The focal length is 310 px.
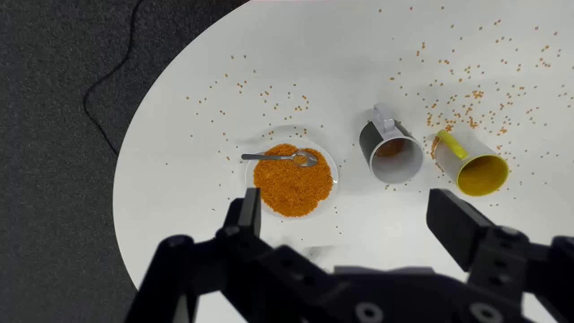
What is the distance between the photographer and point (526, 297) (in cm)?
75.2

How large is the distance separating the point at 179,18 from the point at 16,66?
2.392 feet

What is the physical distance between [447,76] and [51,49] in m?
1.443

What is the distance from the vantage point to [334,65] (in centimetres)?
52.6

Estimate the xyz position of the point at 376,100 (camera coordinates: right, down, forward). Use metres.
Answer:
(0.170, -0.109, 0.551)

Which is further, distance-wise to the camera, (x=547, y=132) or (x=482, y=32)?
(x=547, y=132)

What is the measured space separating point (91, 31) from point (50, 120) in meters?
0.468

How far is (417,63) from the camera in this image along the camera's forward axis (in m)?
0.520

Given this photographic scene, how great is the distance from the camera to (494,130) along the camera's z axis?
1.864 ft

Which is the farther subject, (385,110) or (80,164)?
(80,164)

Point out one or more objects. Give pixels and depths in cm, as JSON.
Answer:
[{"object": "black mug", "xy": [371, 142], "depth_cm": 51.4}, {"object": "spoon", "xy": [273, 156], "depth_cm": 59.1}, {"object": "plate", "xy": [323, 204], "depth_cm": 64.2}]

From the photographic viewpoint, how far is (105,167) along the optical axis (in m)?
1.467

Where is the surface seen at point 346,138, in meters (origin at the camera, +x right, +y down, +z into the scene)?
(0.122, -0.043, 0.586)

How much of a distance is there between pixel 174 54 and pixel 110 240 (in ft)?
3.536

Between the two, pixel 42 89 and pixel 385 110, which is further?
pixel 42 89

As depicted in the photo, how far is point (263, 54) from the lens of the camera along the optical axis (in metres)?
0.523

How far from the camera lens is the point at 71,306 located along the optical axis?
1904mm

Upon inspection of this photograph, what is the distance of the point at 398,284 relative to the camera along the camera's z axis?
0.270 ft
